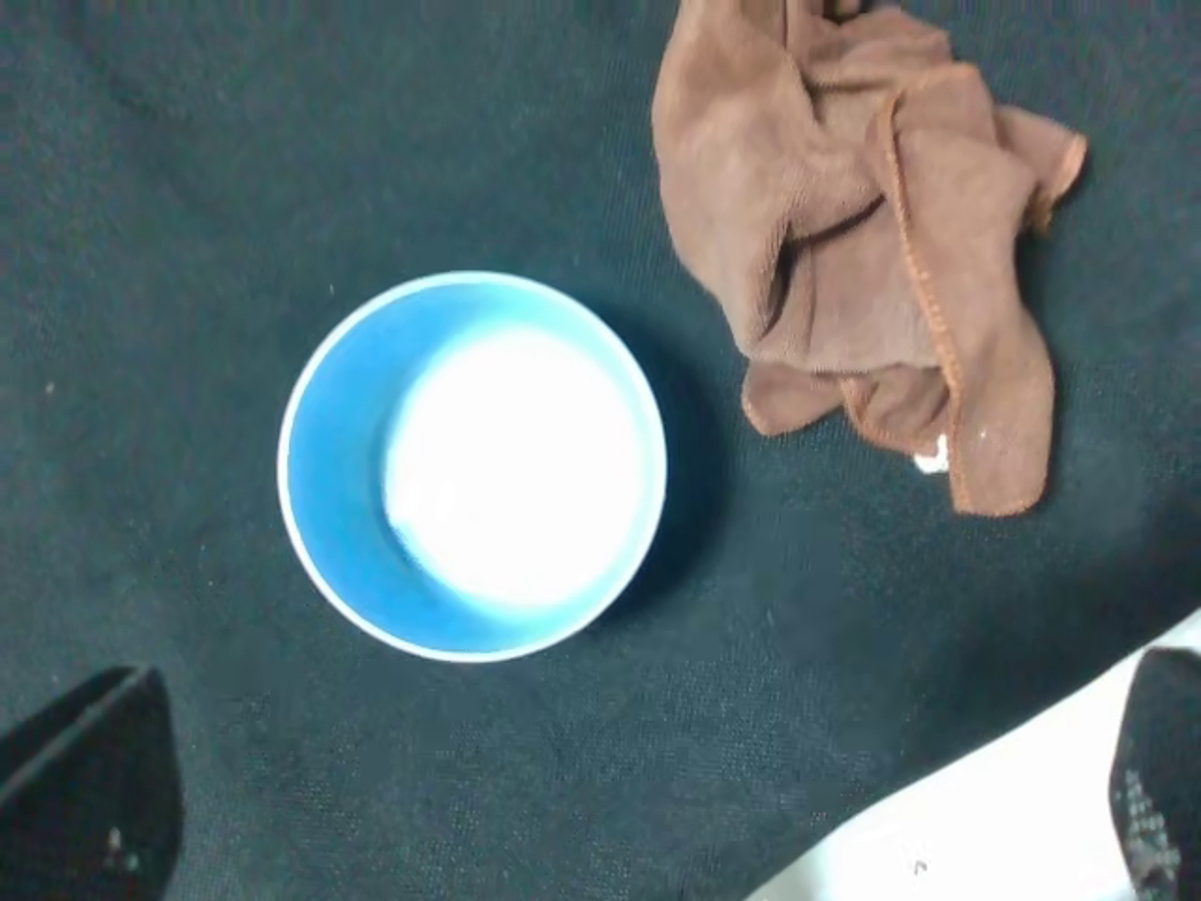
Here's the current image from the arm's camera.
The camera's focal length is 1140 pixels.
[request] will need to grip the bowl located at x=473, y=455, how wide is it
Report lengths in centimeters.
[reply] 11 centimeters
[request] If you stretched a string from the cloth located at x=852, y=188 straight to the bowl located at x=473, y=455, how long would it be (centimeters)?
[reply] 15 centimeters
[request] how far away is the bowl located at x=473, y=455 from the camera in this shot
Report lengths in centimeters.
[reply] 39 centimeters
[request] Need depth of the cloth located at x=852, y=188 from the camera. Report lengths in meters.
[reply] 0.33 meters
